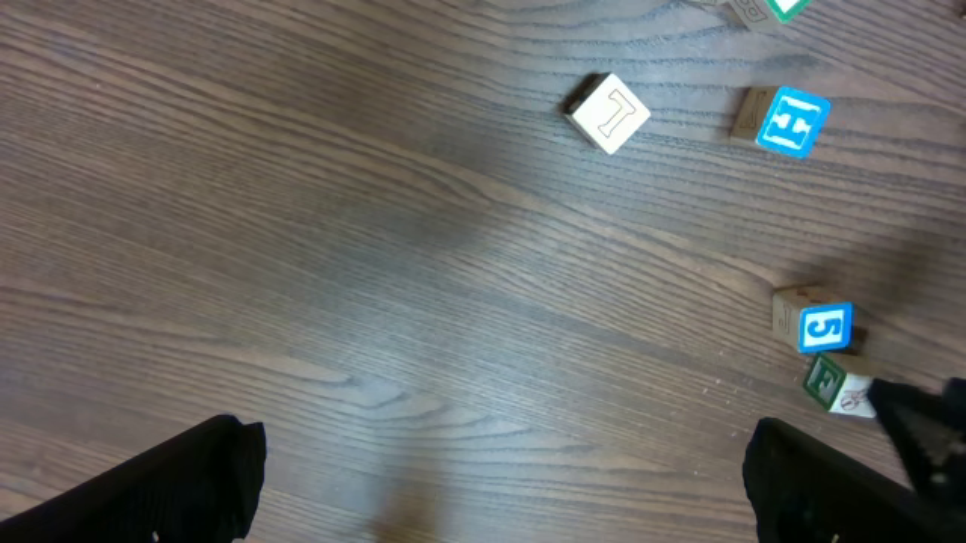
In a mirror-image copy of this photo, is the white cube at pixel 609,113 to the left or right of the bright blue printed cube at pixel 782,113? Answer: Right.
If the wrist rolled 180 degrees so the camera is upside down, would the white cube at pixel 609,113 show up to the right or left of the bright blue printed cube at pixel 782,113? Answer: Right.
